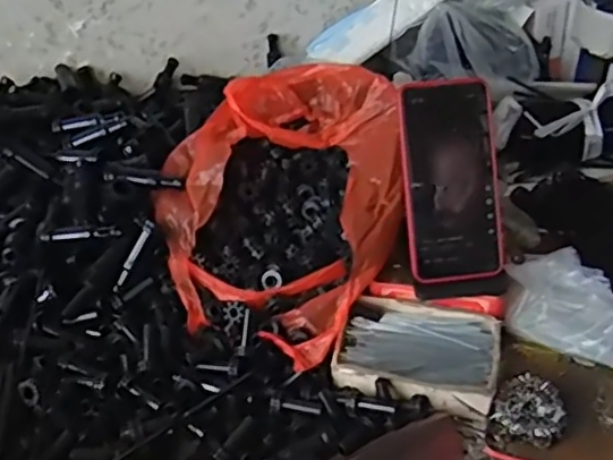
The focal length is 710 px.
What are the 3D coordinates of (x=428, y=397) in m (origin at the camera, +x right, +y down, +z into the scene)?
(0.095, 0.129, 0.542)

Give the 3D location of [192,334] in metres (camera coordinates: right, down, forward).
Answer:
(-0.094, 0.086, 0.584)

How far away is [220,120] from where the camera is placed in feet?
2.216

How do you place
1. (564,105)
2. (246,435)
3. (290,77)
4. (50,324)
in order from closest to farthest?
(246,435)
(50,324)
(290,77)
(564,105)

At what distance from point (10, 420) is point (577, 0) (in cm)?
77.9

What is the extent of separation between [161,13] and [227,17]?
0.080 m

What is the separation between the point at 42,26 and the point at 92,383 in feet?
1.389

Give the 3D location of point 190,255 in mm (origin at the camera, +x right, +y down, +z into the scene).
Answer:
(-99, 22, 615)

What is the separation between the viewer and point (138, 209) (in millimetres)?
649

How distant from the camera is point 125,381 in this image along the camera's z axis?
536 mm

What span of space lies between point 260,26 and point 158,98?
158mm

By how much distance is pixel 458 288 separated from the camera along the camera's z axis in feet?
1.941

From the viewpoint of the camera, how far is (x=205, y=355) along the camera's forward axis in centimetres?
56.2

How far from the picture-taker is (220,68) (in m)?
0.882

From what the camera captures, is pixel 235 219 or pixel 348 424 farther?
pixel 235 219

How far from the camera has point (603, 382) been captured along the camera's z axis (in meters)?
0.573

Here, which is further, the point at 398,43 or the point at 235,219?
the point at 398,43

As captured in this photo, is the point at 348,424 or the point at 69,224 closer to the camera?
the point at 348,424

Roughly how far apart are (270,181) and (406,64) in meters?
0.302

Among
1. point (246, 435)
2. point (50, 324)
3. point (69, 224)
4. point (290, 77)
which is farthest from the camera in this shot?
point (290, 77)

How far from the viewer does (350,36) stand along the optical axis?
0.866 metres

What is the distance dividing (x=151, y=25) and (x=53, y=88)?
13.2 cm

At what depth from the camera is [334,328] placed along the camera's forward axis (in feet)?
1.867
